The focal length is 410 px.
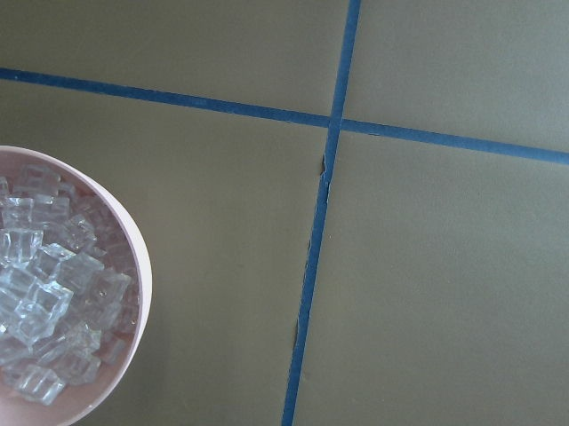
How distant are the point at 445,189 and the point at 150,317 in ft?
0.951

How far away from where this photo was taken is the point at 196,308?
373 mm

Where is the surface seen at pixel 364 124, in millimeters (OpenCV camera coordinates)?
(71, -78, 366)

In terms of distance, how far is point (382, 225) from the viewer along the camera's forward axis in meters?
0.369

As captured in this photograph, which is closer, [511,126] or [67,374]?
[67,374]

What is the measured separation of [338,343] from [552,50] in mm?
323

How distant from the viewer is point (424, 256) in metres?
0.369

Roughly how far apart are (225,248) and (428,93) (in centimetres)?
22.8

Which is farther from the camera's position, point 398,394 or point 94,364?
point 398,394

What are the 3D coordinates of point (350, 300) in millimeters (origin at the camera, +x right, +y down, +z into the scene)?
(59, 80, 371)

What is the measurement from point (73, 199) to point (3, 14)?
19.6 cm

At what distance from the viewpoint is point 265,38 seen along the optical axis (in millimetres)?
365

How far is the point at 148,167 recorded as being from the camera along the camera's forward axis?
0.370m

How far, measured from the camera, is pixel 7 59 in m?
0.369

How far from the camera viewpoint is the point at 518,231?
0.367m

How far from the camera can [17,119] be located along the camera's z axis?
0.371 m

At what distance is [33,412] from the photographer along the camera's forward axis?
30.7 cm

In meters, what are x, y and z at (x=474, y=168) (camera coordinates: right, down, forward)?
(0.168, -0.039, 0.366)

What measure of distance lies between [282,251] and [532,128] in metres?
0.248

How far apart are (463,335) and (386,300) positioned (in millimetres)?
77
